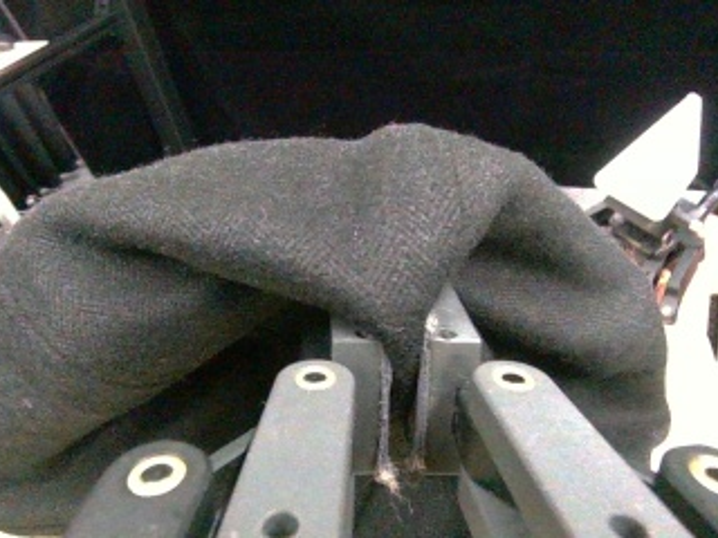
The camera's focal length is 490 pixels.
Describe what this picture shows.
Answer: A robot gripper is pinching a piece of dark cloth that drapes out to both sides, with a white panel on a dark mechanism at the right and a black background behind.
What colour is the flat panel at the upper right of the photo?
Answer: The panel is white.
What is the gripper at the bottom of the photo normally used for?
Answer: It is used for grasping and holding objects.
At what distance from the camera does the fabric at (315, 270) appear? Tell me briefly.
Answer: Its depth is about 0.08m.
